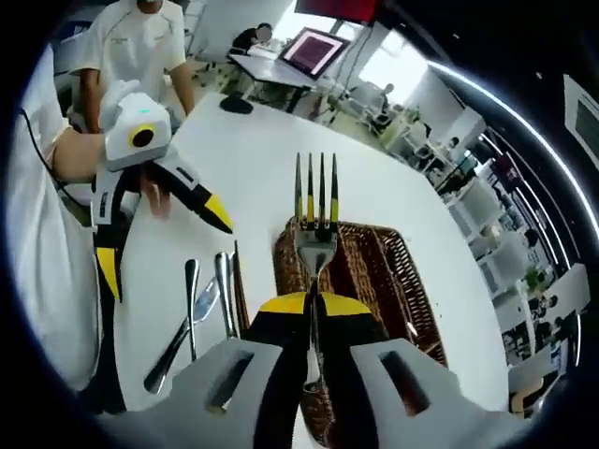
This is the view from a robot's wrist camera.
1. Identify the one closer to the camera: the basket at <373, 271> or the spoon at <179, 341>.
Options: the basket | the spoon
the spoon
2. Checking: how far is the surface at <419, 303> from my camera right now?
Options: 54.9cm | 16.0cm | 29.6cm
29.6cm
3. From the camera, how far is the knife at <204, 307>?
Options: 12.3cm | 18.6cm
18.6cm
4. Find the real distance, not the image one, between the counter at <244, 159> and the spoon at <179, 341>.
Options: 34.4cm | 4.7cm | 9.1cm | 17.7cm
34.4cm
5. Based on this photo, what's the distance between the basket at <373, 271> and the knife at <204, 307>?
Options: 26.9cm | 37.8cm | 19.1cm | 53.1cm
26.9cm
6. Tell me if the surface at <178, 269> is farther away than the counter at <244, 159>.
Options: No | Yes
No
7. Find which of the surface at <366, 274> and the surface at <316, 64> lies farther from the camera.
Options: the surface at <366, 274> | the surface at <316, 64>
the surface at <316, 64>
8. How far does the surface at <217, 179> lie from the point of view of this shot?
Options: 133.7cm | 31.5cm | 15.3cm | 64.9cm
31.5cm
